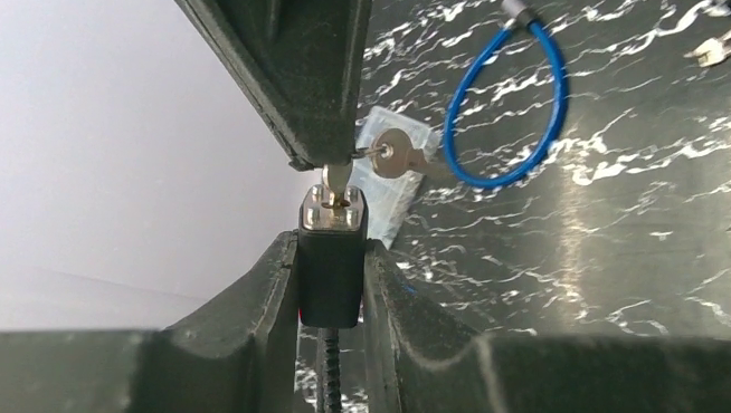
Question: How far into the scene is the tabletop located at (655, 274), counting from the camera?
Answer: about 46.0 cm

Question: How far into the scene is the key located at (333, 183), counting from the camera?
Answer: about 13.1 cm

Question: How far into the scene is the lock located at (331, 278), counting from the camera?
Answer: about 12.8 cm

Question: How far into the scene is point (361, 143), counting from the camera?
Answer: about 78.0 cm

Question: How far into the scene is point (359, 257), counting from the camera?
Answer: about 12.7 cm

